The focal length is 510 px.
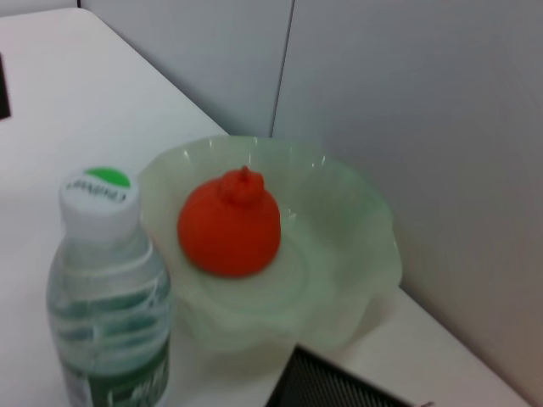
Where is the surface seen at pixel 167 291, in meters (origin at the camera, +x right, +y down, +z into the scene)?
(-0.056, 0.044, 0.261)

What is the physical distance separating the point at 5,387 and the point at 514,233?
34.8 centimetres

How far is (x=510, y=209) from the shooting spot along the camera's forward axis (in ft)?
1.16

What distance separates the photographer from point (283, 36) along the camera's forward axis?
1.518ft

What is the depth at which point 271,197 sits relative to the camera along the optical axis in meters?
0.41

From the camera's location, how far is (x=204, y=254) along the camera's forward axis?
386 mm

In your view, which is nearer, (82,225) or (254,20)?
(82,225)

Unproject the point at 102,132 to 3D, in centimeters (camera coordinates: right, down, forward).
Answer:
(-17.8, -7.3, 52.5)

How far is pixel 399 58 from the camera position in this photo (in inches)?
14.94

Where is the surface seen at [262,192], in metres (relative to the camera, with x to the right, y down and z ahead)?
(-0.011, -0.009, 0.389)

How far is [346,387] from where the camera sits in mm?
246

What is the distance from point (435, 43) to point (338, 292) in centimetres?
19.8

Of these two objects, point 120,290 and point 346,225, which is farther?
point 346,225

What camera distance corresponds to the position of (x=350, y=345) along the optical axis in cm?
38.6

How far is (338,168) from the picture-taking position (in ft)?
1.49

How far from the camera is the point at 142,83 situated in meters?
0.61

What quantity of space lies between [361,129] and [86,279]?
273 mm

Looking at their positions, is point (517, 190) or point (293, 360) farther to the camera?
point (517, 190)

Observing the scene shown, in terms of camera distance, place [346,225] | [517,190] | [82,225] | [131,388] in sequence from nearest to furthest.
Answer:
[82,225] < [131,388] < [517,190] < [346,225]

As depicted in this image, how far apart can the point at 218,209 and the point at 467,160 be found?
18.3 cm

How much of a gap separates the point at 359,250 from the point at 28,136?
0.33 m

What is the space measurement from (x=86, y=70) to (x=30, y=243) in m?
0.27

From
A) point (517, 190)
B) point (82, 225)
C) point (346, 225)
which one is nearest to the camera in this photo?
point (82, 225)
